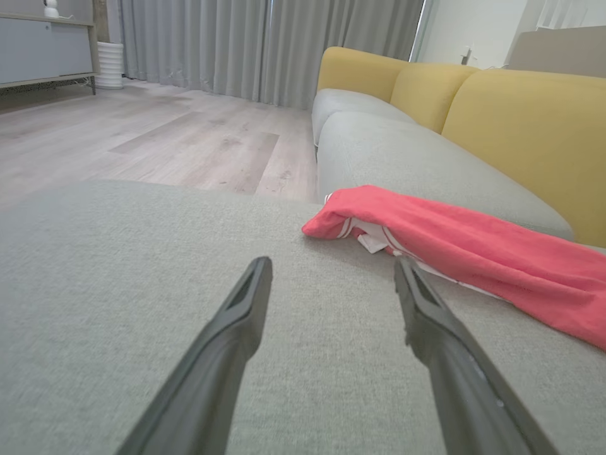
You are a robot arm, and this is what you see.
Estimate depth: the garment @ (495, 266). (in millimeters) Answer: 265 mm.
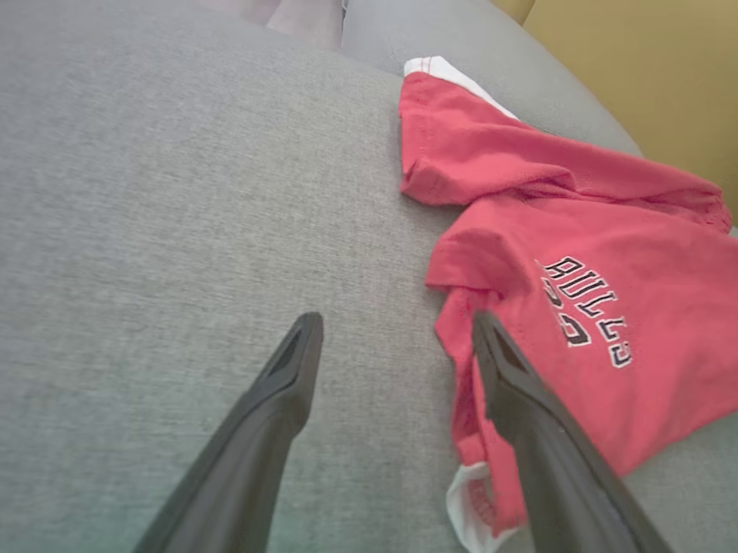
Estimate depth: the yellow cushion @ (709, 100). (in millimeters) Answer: 631 mm.
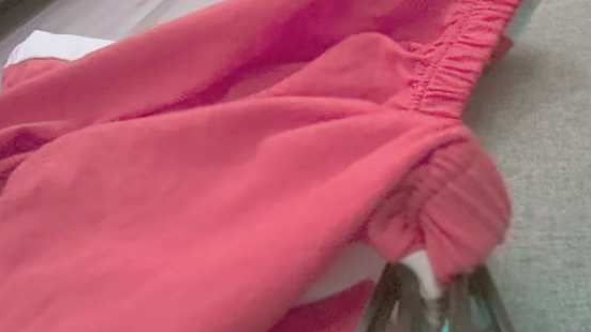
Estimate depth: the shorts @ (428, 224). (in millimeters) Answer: 91 mm.
